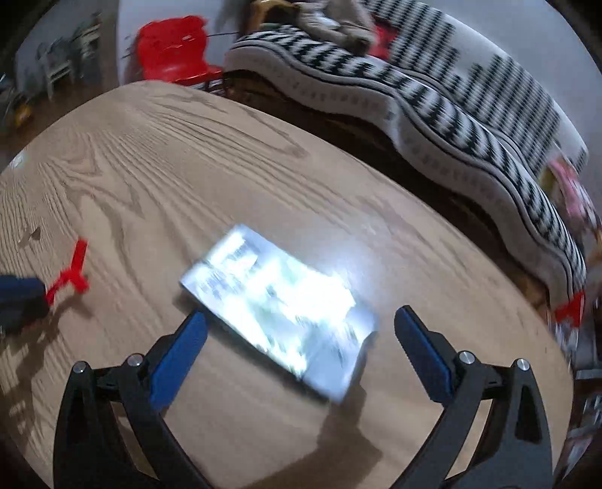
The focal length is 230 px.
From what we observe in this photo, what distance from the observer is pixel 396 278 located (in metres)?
0.152

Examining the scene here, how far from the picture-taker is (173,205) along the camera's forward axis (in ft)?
0.467

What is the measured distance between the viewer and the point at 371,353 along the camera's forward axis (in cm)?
12.0

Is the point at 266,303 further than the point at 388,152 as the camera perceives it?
No

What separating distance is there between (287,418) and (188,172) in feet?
0.595

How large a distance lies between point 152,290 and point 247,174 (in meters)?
0.111

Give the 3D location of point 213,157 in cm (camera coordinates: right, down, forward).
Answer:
(-7.5, -7.6, 17.7)

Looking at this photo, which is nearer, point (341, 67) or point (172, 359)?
point (172, 359)

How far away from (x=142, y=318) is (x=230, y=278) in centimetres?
5.7

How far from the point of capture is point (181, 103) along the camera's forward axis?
22.3 centimetres

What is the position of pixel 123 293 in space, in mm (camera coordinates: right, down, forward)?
(-103, 27, 102)

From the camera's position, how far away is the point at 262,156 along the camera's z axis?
18.9 centimetres

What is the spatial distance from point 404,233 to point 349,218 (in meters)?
0.051

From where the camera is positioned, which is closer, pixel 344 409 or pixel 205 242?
pixel 344 409

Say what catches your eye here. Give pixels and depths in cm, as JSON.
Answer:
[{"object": "silver pack", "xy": [279, 301], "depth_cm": 11.1}]

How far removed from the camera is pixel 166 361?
66 mm

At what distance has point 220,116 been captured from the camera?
0.216 m

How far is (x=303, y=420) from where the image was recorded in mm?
92
